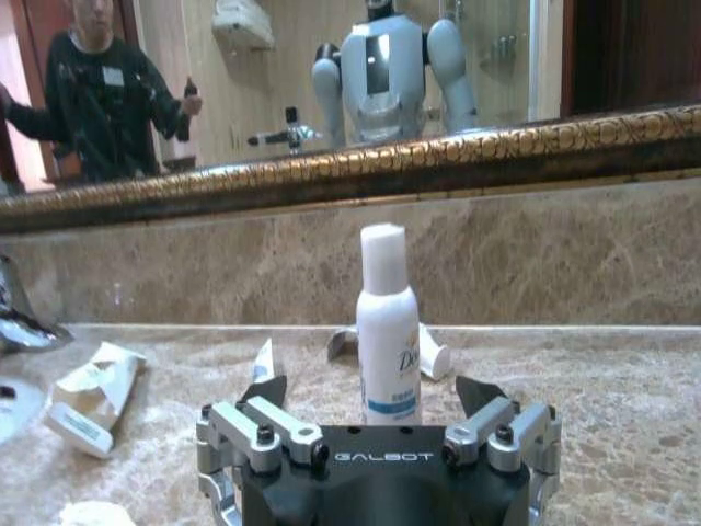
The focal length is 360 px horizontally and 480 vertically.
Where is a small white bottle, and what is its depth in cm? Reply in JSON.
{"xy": [388, 309], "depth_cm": 20.7}
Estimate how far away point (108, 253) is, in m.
0.58
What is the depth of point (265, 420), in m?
0.14
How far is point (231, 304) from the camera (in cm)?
53.0
